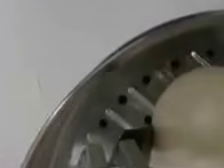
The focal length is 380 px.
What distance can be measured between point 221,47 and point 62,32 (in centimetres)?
20.7

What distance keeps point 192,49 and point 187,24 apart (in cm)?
6.4

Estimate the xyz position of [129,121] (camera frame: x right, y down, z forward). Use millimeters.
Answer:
(15, 29, 295)

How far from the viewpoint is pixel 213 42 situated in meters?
0.276

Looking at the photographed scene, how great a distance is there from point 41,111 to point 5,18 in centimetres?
10.8

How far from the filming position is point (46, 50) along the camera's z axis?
0.433m

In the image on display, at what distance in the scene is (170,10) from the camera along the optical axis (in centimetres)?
41.7

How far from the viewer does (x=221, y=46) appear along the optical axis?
27.6 centimetres

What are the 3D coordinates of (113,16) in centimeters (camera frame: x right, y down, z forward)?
(0.3, -7.5, 42.3)

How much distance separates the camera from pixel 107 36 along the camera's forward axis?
0.427 meters

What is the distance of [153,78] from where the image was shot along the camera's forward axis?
286 mm

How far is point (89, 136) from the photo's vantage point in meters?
0.292

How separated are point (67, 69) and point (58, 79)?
0.014 m

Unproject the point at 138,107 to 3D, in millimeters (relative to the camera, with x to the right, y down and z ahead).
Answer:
(22, 18, 292)

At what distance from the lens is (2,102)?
1.456ft

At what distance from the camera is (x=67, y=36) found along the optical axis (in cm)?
43.0
